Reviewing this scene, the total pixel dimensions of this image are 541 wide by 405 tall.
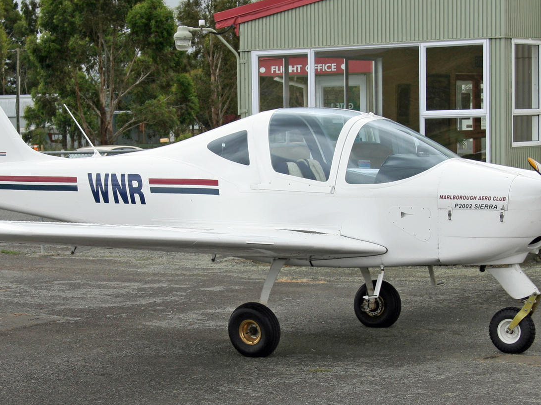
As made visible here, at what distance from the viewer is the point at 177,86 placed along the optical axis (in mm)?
42555

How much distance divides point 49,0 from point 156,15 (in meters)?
5.07

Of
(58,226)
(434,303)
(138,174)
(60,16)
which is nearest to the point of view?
(58,226)

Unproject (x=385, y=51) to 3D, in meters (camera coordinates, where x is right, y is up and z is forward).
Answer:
(1.74, 2.31, 13.26)

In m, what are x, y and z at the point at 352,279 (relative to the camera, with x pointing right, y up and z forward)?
(1.03, -0.97, 10.98)

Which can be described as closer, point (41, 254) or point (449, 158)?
point (449, 158)

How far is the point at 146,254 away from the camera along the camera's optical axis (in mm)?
13723

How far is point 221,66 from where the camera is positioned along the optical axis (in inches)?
2136

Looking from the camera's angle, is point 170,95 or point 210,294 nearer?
point 210,294

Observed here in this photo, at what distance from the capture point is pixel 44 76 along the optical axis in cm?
4177

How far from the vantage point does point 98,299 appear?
975cm

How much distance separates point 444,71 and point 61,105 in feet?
108

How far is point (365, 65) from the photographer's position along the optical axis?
45.5 ft

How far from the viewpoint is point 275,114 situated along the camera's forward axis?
24.2ft

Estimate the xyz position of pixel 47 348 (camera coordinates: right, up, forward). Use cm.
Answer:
(-191, -126, 727)

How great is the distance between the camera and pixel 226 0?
52.9 metres

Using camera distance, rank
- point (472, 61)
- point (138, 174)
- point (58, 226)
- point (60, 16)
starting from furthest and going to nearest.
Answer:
point (60, 16)
point (472, 61)
point (138, 174)
point (58, 226)

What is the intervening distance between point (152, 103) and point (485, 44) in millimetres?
32072

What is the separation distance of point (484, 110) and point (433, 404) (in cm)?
753

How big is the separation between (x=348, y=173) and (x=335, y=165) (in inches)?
4.9

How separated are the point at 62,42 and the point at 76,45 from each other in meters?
0.91

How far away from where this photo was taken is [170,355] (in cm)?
702

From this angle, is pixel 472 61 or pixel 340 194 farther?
pixel 472 61
